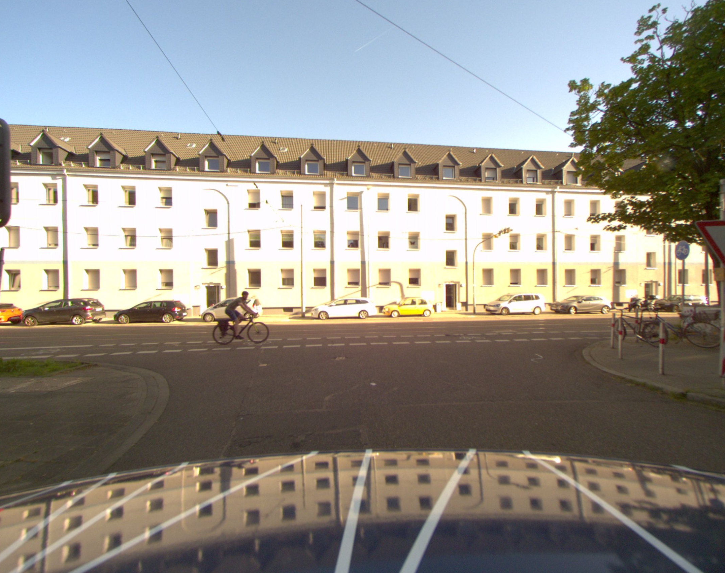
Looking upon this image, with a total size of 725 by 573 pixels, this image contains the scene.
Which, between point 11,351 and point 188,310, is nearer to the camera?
point 11,351

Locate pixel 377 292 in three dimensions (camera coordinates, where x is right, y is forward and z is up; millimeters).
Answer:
(1240, 24909, -522)

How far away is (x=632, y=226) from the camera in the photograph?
9.97 metres

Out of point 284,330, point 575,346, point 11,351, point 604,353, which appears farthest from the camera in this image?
point 284,330

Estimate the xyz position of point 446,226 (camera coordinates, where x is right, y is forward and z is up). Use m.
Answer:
(7.06, 25.69, 5.02)

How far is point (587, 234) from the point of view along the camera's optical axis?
88.3 ft

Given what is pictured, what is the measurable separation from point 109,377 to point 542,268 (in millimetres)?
29167

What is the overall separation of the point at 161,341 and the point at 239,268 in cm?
1273

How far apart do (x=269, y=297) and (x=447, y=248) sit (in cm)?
1508

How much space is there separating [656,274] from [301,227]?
32.2 metres

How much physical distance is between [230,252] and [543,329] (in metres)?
21.5

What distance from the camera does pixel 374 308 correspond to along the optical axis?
20993 mm

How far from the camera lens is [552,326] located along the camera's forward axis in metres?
14.9

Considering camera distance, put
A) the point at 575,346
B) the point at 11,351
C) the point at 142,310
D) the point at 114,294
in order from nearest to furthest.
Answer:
the point at 575,346, the point at 11,351, the point at 142,310, the point at 114,294

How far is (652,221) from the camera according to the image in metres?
9.82

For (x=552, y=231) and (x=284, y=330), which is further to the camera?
(x=552, y=231)

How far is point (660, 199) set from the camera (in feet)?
35.9

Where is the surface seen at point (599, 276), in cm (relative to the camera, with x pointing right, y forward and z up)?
(2156, 2738, 91)

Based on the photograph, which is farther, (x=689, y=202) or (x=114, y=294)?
(x=114, y=294)

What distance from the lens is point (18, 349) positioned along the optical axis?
1059cm

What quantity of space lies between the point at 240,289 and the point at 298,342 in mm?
14783

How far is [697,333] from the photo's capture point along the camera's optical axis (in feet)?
25.1

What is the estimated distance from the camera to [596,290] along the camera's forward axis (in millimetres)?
26908
